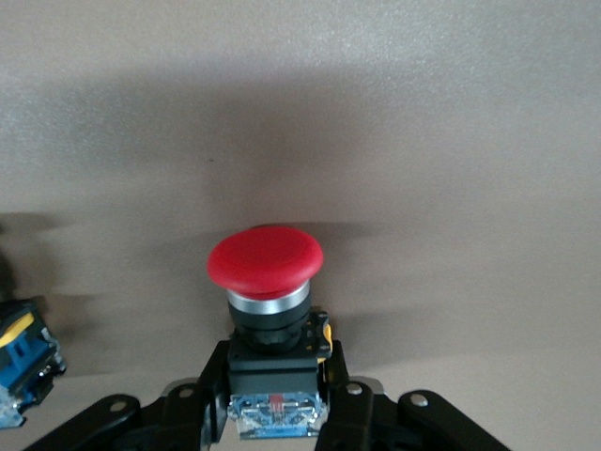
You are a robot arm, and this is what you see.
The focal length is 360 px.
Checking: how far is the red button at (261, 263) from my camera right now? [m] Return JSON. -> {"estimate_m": 0.120}
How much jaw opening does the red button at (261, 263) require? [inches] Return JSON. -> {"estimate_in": 1.5}
